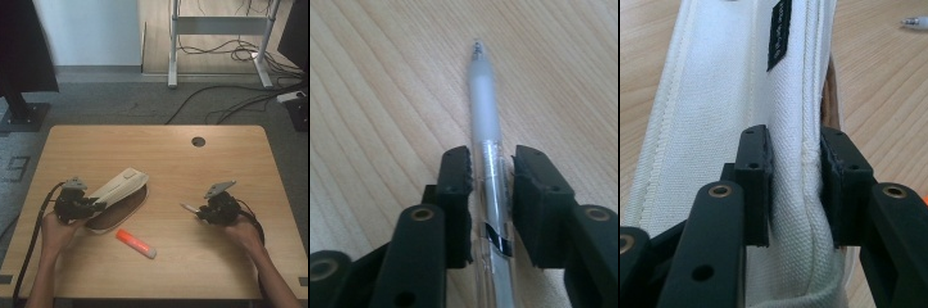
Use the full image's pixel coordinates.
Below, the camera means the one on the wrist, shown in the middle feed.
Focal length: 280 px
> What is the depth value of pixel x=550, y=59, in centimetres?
13.3 cm
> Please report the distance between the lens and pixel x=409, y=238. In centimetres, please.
6.1 cm
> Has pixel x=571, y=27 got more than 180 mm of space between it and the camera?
No
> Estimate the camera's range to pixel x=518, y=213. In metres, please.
0.084 m
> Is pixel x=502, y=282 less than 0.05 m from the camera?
No
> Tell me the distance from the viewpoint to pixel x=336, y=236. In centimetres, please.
10.9 cm
